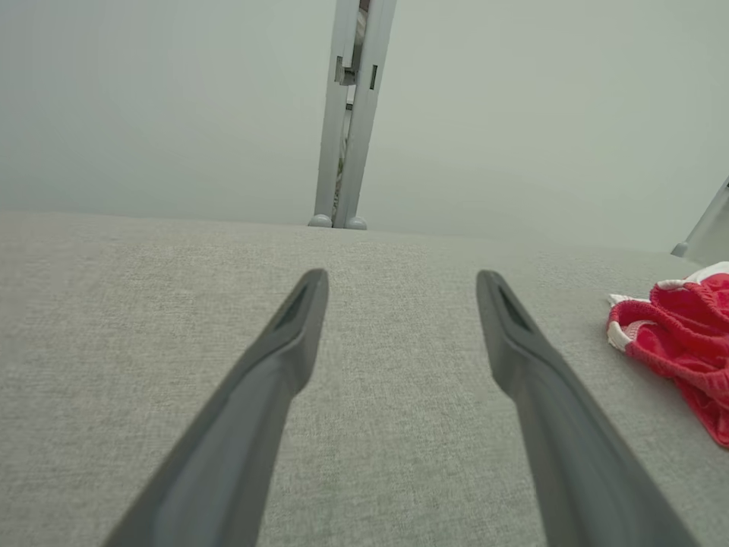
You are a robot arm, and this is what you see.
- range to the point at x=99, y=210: 0.586 m.
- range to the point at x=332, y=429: 0.187 m.
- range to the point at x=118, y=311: 0.229 m.
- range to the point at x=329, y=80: 0.546 m.
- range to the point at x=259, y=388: 0.070 m.
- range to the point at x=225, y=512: 0.056 m.
